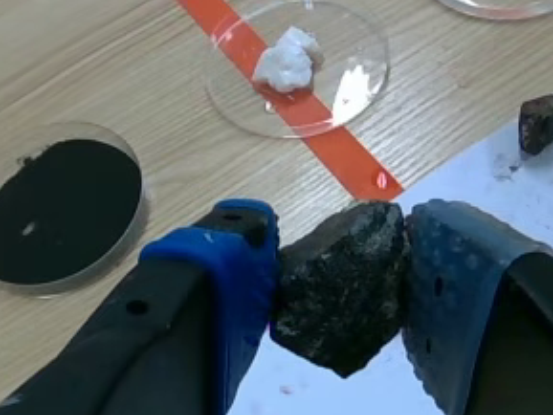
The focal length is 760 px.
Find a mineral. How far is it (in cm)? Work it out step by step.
Location: (339, 316)
Opposite edges: (280, 278), (406, 294)
Apparent span = √((406 - 280)² + (294 - 278)²) = 127 px
True span ≈ 2.2 cm
Distance from the camera = focal length × true span / apparent span = 760 × 2.2 / 127 = 13.2 cm
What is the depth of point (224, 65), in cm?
37.7
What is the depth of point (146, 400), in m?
0.091
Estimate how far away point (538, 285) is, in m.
0.098
